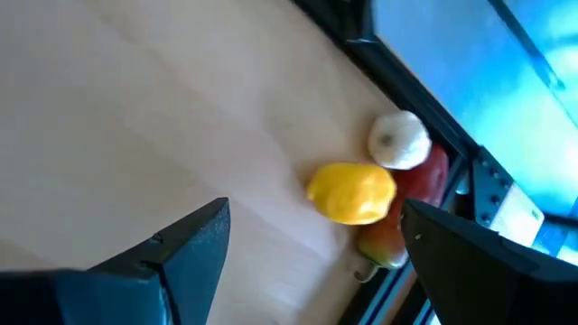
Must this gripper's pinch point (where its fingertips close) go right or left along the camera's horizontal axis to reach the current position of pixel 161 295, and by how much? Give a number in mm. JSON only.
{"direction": "left", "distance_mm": 37}

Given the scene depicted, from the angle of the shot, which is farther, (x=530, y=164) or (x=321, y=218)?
(x=530, y=164)

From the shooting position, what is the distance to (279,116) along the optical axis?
22.6 centimetres

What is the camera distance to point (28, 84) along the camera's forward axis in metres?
0.173

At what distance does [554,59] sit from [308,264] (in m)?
0.354

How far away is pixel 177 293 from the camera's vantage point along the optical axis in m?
0.067

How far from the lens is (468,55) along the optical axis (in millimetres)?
279

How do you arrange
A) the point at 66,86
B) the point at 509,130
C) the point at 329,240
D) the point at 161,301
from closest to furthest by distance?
the point at 161,301
the point at 66,86
the point at 329,240
the point at 509,130

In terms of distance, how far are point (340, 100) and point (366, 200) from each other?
86 millimetres

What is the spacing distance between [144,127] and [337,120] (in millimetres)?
144

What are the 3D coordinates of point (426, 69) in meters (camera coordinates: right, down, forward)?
(0.124, -0.082, 0.261)

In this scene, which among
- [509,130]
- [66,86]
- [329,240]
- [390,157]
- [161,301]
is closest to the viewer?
[161,301]

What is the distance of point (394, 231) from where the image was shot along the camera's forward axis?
0.778 feet

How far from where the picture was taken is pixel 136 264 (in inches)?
2.41

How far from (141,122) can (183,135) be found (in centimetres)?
2.8

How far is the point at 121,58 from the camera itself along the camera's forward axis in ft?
0.616

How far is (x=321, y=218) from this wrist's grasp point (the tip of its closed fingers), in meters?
0.140

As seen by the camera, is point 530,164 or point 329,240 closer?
point 329,240

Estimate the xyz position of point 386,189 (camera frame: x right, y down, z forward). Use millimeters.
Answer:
(72, 20, 217)

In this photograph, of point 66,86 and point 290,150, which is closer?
point 66,86

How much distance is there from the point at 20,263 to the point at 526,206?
45.5cm

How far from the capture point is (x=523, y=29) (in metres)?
0.304

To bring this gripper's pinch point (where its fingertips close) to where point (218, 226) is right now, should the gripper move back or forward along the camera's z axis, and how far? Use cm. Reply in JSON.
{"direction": "back", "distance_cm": 2.0}

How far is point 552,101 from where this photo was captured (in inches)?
12.98

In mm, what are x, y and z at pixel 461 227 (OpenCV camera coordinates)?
(46, 18, 77)

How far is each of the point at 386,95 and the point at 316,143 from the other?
78 mm

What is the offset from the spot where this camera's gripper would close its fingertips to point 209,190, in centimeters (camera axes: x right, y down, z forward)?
(-6.7, 0.3, 10.4)
